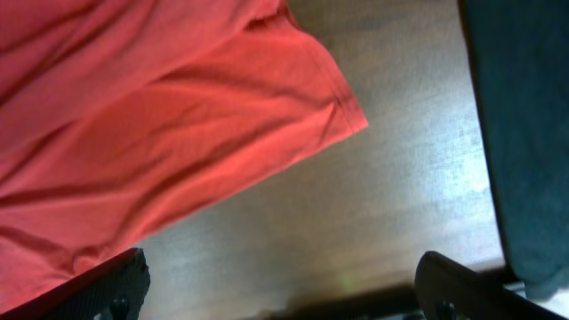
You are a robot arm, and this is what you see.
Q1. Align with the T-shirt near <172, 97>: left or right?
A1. Left.

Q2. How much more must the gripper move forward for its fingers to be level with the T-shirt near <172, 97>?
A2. 20.2 cm.

